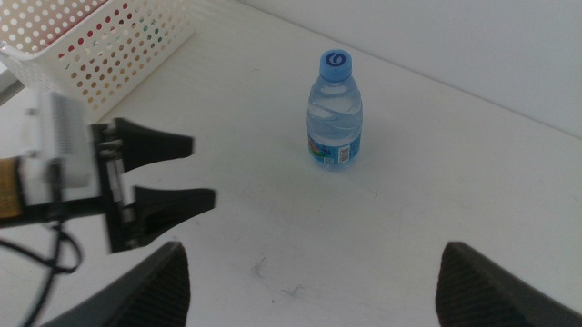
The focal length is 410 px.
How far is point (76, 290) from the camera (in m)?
0.460
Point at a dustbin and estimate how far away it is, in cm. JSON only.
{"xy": [108, 54], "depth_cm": 54.1}
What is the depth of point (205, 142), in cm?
55.9
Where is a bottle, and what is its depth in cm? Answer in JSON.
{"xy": [336, 114], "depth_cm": 43.0}
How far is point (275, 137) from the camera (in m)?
0.559
